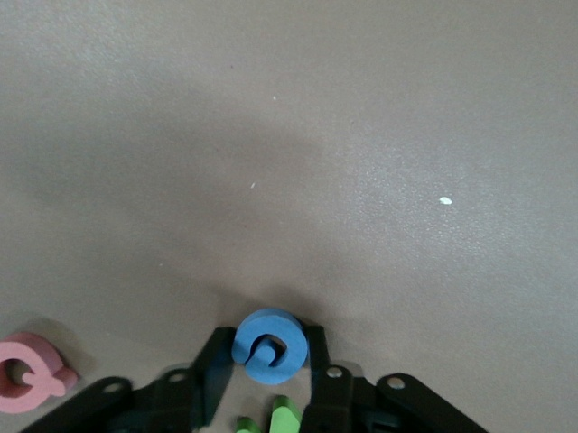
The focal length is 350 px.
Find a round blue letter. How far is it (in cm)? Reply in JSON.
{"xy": [269, 343], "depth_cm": 15.2}
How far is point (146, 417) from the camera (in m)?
0.10
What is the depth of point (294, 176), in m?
0.15
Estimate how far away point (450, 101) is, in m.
0.14
